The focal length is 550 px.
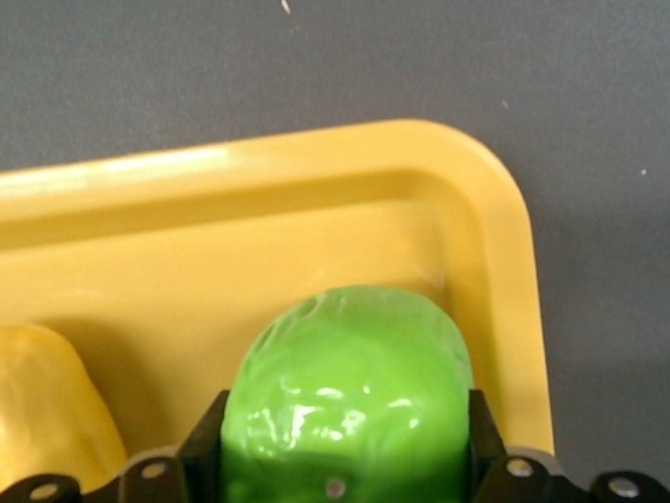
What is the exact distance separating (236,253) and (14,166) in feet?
0.272

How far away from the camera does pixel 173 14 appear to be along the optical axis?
0.605 feet

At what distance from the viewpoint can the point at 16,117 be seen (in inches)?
7.60

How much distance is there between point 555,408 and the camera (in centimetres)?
19.2

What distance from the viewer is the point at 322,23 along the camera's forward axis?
0.181m

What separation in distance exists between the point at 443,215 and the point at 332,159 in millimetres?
42

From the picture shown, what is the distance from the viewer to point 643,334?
18.6 cm

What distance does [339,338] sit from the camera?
128mm

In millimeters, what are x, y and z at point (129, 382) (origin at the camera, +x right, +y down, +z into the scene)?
(-71, 45, 198)

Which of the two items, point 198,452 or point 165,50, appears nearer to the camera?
point 198,452

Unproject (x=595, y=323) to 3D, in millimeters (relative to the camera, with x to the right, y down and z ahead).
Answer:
(92, 25, 187)

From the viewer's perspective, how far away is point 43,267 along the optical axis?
0.639 ft

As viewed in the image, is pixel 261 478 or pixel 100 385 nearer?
pixel 261 478

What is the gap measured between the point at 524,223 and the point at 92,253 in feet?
0.466

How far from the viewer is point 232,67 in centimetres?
18.5

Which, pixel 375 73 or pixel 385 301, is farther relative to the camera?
pixel 375 73

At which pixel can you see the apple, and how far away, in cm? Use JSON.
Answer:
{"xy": [348, 434], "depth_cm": 11.9}

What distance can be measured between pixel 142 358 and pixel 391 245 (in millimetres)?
95
